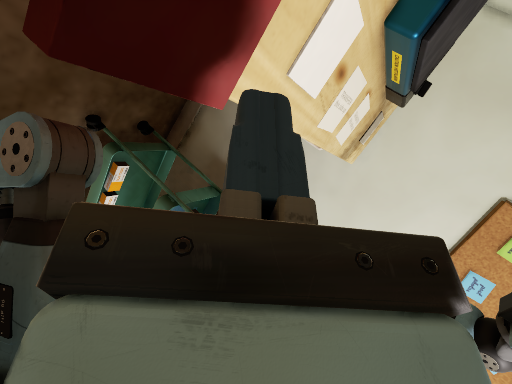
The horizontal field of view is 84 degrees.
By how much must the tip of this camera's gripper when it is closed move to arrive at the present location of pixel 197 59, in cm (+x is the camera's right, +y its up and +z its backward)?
(-3.2, 4.1, -2.3)

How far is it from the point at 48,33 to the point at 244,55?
107 mm

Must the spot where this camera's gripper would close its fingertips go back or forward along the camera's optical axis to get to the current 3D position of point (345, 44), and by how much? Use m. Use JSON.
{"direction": "forward", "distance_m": 0.189}

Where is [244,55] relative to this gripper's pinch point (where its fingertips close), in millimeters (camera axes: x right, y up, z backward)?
(-8, 56, -49)

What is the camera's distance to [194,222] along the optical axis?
67 millimetres

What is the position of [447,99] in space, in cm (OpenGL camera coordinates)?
(62.0, 29.9, -92.0)

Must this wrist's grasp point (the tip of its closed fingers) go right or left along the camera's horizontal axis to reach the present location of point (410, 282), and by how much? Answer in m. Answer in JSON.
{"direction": "right", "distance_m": 0.036}

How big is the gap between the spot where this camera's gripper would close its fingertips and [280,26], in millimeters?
134

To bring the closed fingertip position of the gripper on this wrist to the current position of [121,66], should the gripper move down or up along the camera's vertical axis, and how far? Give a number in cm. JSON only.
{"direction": "up", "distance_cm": 2.4}

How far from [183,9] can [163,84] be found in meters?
0.035

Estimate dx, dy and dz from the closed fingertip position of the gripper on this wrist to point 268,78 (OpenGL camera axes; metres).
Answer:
(0.010, 0.071, -0.124)

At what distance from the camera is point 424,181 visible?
0.953 m

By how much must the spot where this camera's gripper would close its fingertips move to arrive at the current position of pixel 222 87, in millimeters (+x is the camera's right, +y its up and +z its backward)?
(-22, 37, -53)

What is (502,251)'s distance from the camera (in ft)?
2.809

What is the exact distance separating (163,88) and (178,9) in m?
0.037

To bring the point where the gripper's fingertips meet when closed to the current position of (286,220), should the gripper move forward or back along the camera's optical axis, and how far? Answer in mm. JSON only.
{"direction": "back", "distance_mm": 50}

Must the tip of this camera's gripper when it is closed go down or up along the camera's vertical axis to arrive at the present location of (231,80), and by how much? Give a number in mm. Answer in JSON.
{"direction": "up", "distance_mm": 42}

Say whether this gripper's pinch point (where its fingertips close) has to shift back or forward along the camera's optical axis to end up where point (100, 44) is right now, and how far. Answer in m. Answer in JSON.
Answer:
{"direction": "back", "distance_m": 0.018}

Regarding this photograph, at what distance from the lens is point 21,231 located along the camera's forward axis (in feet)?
1.602

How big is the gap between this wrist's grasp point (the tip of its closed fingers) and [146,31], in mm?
61
